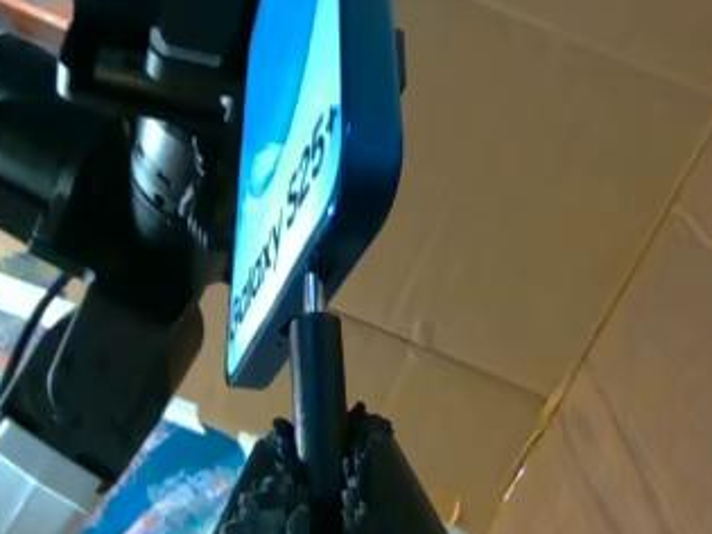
I want to know how far point (426, 98) is from the camera. Report lengths in cm.
approx. 79.5 cm
Along the viewing direction, how far away is point (154, 127), in cm?
approx. 22.7 cm
Okay, how far behind point (84, 55) does point (676, 322) sit, in cm?
approx. 51.1 cm
What's the distance to point (462, 521) from the camera position, in cm?
approx. 98.4 cm
